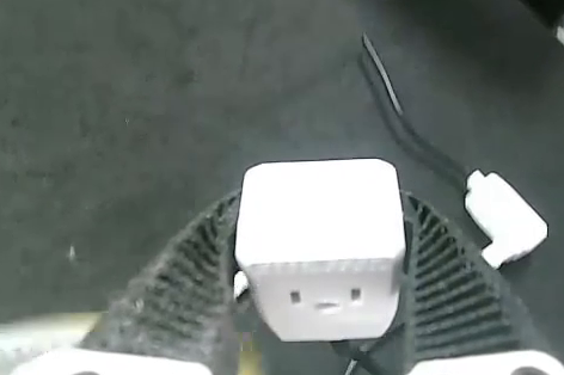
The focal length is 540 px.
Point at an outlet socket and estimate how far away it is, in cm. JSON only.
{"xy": [323, 253], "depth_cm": 10.7}
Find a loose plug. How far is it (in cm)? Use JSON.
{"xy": [507, 220], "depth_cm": 35.1}
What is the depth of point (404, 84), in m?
0.407
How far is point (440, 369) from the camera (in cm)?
7.6
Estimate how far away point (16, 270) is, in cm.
30.4
